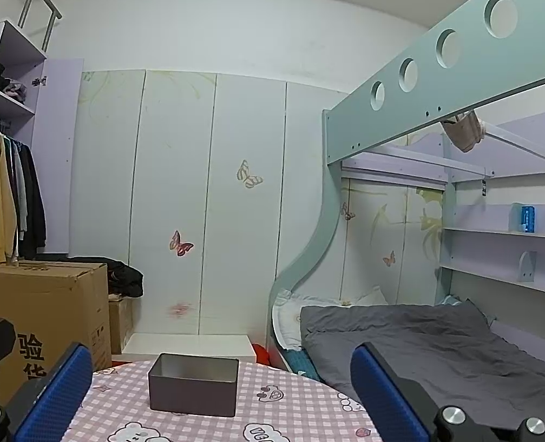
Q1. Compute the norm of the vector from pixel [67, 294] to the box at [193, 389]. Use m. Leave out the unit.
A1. 0.70

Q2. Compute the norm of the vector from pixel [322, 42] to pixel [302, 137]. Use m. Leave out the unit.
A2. 0.69

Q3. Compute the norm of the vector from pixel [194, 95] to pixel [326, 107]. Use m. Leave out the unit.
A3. 0.75

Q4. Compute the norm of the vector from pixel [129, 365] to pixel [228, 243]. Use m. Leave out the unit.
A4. 1.16

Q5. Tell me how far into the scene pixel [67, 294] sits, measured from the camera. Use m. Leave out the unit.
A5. 0.91

